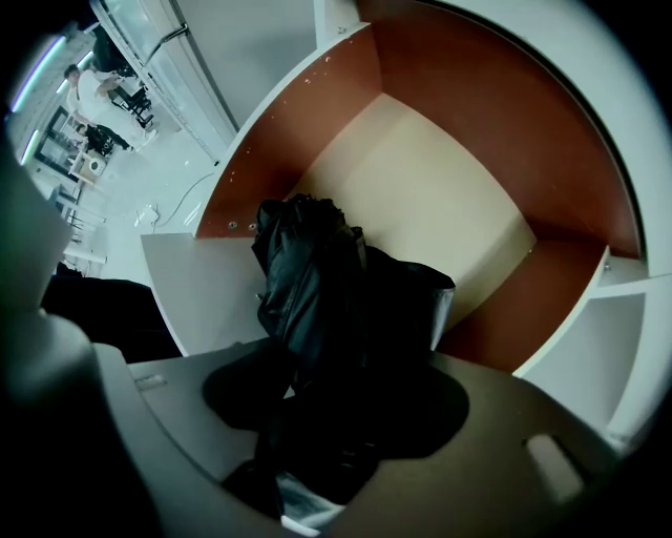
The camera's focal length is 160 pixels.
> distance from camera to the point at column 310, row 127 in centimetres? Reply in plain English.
Roughly 13.6 cm from the viewpoint.
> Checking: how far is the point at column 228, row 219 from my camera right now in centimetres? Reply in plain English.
15.7 cm or so.
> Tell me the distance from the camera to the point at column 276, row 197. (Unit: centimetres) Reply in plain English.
The depth is 19.0 cm.
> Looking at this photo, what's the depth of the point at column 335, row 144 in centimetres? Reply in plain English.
17.3 cm, roughly.
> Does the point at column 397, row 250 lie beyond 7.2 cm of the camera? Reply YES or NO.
YES
